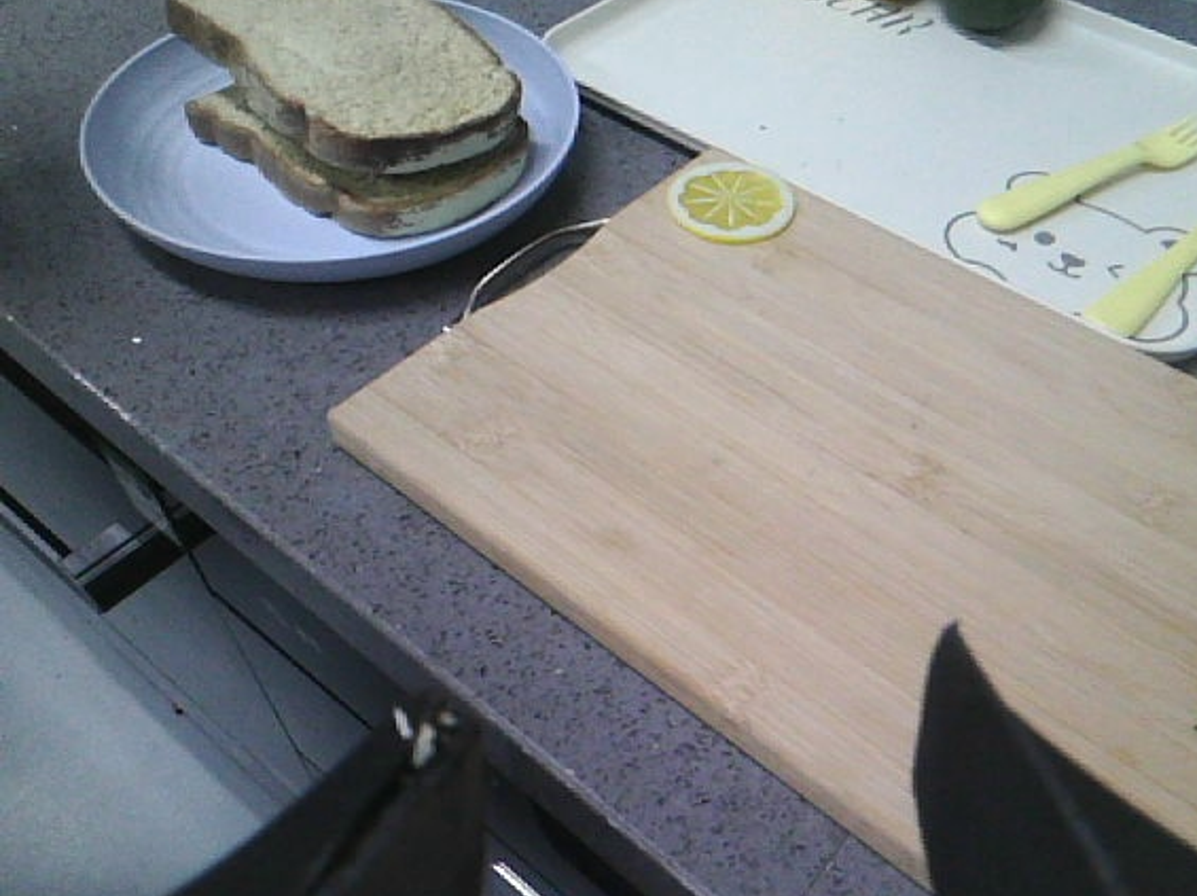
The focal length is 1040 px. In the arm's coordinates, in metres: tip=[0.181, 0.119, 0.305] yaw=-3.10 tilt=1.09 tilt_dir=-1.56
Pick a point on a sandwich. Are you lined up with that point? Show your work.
Sandwich: at (350, 98)
Going straight down, the gripper lands: below the picture
Error right in the picture ≈ -0.134 m
Error up in the picture ≈ 0.364 m
Picture right, in the arm's axes = (cos(yaw), sin(yaw)) = (cos(-3.10), sin(-3.10)) = (-0.999, -0.042)
Picture up, in the arm's axes = (-sin(yaw), cos(yaw)) = (0.042, -0.999)
Move = error right × picture right + error up × picture up = -0.134 × (-0.999, -0.042) + 0.364 × (0.042, -0.999) = (0.149, -0.358) m
New position = tip + move = (0.181, 0.119) + (0.149, -0.358) = (0.330, -0.239) m
Distance to move = √(0.149² + (-0.358)²) = 0.388 m
Lined up (within 0.02 m)? 0.388 ≥ 0.02, so no
